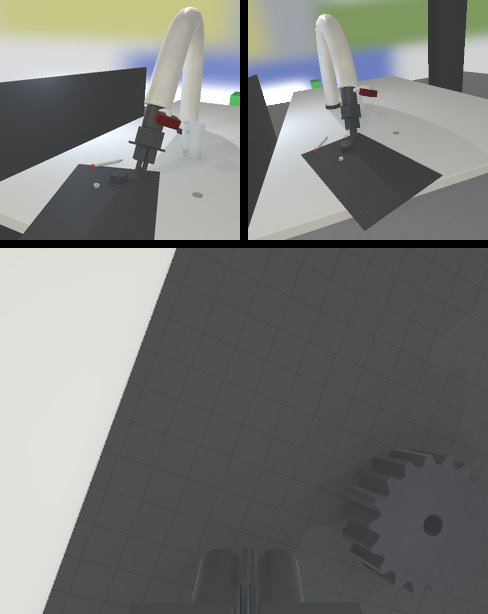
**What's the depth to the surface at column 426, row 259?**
6.8 in

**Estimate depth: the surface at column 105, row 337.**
5.9 in

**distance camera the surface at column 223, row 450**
6.3 in

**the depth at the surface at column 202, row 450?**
6.2 in

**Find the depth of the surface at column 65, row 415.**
5.8 in

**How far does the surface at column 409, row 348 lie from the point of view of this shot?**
6.8 in

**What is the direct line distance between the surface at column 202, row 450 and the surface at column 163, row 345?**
1.3 in

